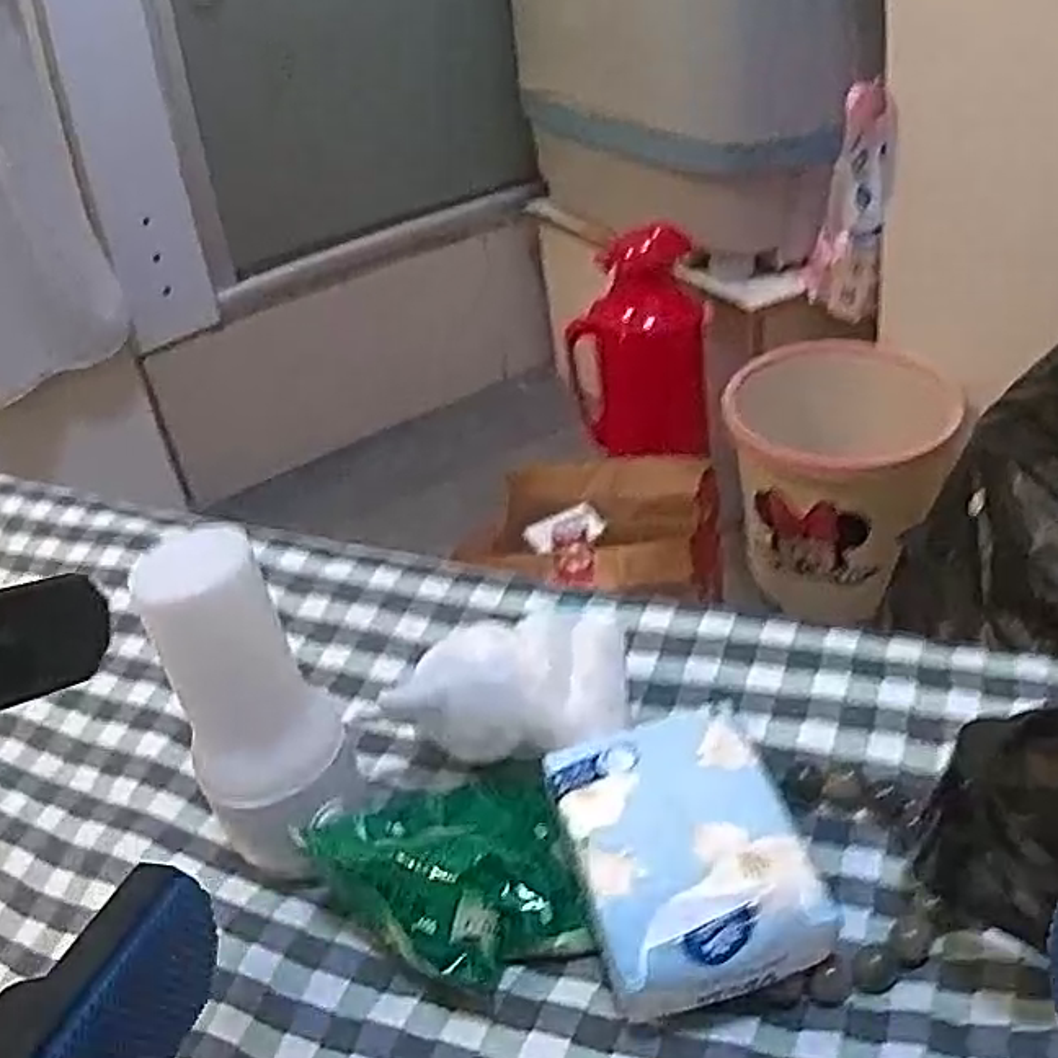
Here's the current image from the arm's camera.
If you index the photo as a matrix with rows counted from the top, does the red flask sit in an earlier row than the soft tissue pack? yes
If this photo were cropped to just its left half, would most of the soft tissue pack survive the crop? no
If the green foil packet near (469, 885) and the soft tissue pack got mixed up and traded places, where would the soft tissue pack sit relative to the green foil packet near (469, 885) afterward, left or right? left
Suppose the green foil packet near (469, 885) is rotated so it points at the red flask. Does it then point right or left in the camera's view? right
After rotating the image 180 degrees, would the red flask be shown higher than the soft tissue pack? no
